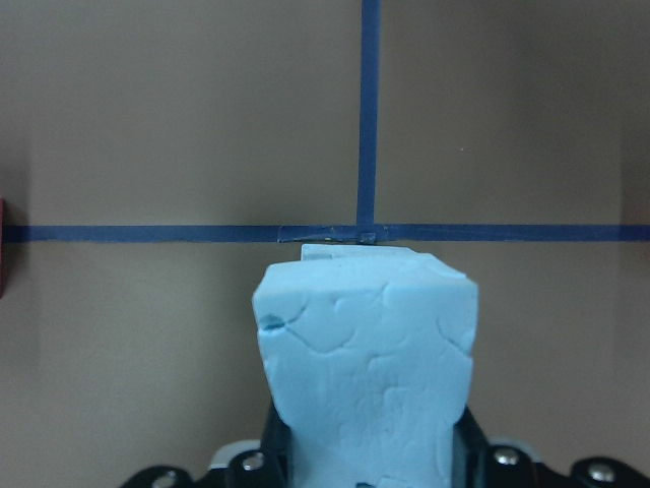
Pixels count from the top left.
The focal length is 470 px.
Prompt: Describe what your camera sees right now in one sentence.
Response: A pale blue, cracked, foam-like block fills the lower middle of the view between dark gripper parts, above a plain brownish-grey surface marked with lines of blue tape.

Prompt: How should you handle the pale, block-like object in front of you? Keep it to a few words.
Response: Gently, as its surface is cracked.

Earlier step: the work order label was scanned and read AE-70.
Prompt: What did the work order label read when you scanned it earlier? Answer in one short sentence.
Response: The work order label read AE-70.

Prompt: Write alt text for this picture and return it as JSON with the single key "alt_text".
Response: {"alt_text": "Close view of a light blue, creased block at a robot gripper, with blue tape lines crossing a grey-brown surface behind it"}

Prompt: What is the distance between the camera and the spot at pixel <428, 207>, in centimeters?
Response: 26.3

